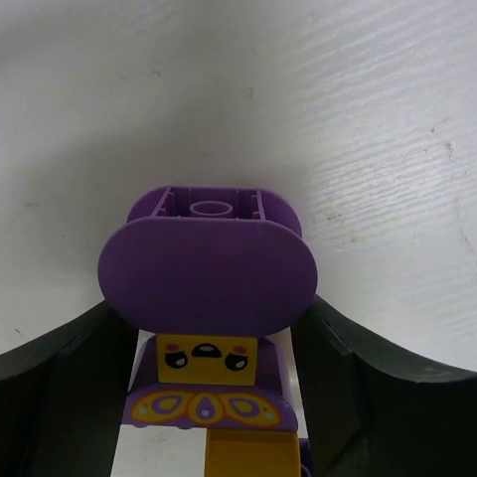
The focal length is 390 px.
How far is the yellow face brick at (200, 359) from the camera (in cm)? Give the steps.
Real span ≈ 3.2 cm
Opposite edges: (157, 358), (257, 362)
Apparent span = √((257 − 157)² + (362 − 358)²) = 100 px
Distance from the camera = focal length × real span / apparent span = 390 × 3.2 / 100 = 12.5 cm
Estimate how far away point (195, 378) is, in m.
0.130
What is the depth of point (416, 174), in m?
0.131
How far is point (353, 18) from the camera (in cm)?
10.7
